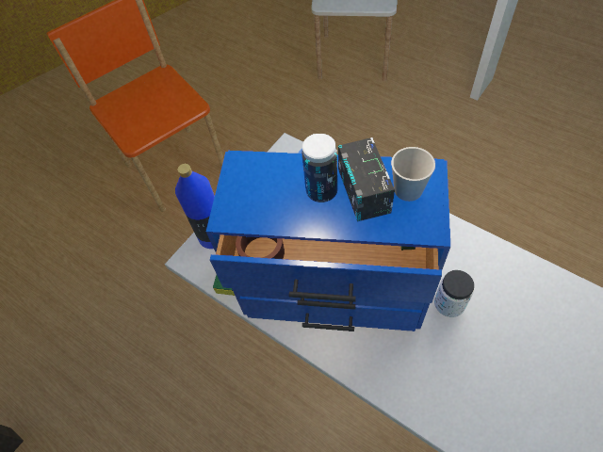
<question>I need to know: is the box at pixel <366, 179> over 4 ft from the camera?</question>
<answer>Nope</answer>
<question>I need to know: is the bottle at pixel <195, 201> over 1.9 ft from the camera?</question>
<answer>Yep</answer>
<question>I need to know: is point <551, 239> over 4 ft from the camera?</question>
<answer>Yep</answer>
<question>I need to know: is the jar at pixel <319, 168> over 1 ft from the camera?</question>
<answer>Yep</answer>
